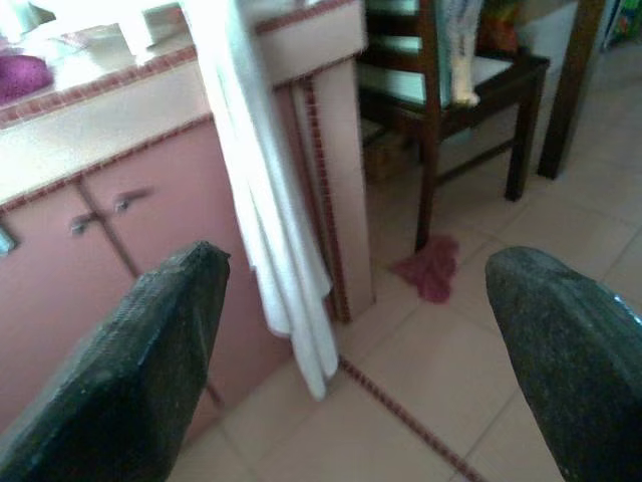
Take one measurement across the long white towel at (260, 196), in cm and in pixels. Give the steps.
Real size ≈ 9.9 cm
Endpoints: (234, 204), (298, 185)
Size in the image = √((298 − 234)² + (204 − 185)²) = 67 px
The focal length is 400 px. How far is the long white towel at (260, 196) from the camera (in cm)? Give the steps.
Depth = focal length × real size ÷ size in the image = 400 × 9.9 ÷ 67 = 59.1 cm
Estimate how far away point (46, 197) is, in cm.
48.2
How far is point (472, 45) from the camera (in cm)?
90.0
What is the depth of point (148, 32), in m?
0.48
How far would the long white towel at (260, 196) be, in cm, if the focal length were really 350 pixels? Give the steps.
Depth = focal length × real size ÷ size in the image = 350 × 9.9 ÷ 67 = 51.7 cm
